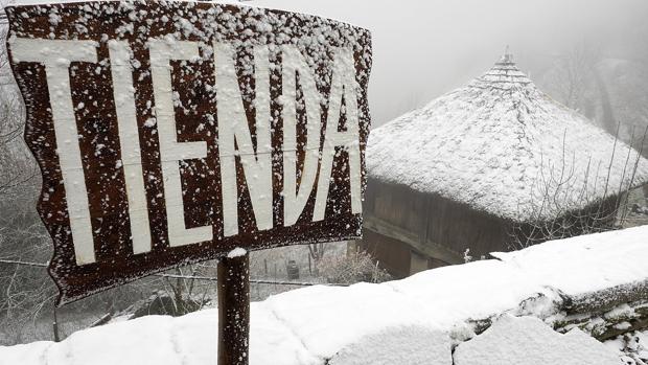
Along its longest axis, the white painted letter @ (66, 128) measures 38 cm.
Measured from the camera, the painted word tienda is 87 cm away.
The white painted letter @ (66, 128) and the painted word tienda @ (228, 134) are 27 cm apart.
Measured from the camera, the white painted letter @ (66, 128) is 81 cm away.
